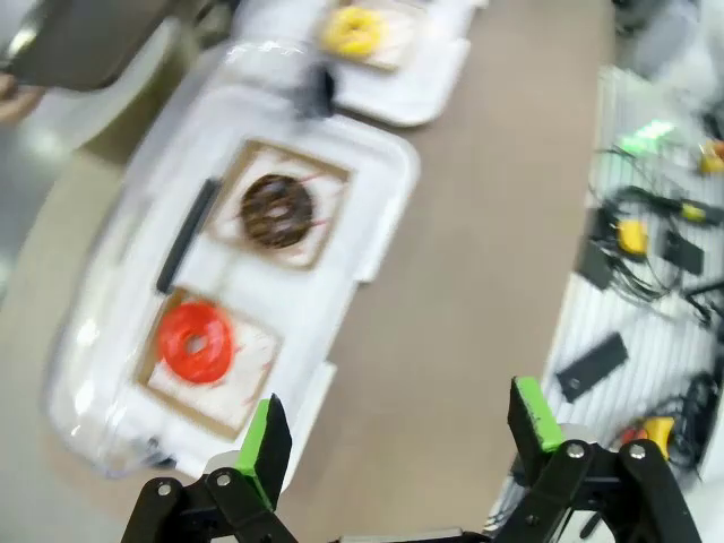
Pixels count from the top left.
Operator: Estimate how far from the lens the chocolate donut at x=277, y=210 is. Measure in mm.
Robot: Approximately 459 mm.
Operator: Estimate how far from the lens pixel x=687, y=317 is. Measure in mm.
Robot: Approximately 652 mm.
Operator: Estimate how far from the lens pixel x=118, y=44 is. Measure in mm.
Robot: Approximately 314 mm.
Operator: Estimate how far from the lens the red donut at x=195, y=341 is. Measure in mm.
Robot: Approximately 429 mm.
Operator: Estimate how far from the lens pixel x=344, y=310 is. Measure in mm.
Robot: Approximately 458 mm.
Operator: Estimate how far from the lens pixel x=447, y=475 is. Measure in mm.
Robot: Approximately 445 mm.
Operator: Distance of pixel x=358, y=273 from the lens (mm)?
Robot: Approximately 459 mm.
